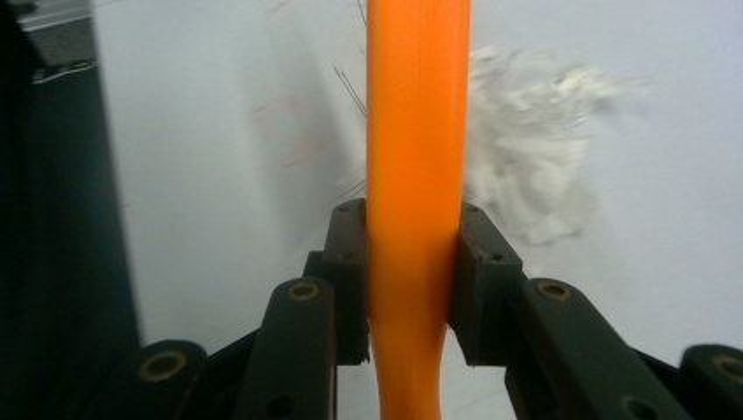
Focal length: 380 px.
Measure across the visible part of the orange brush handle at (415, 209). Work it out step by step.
Physical size: about 2.0 cm
Edges: (368, 209), (458, 210)
Size in the image = sqrt((458 - 368)^2 + (210 - 209)^2) = 90 px
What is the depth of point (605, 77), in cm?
23.9
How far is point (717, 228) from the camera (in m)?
0.209
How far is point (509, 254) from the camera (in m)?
0.078
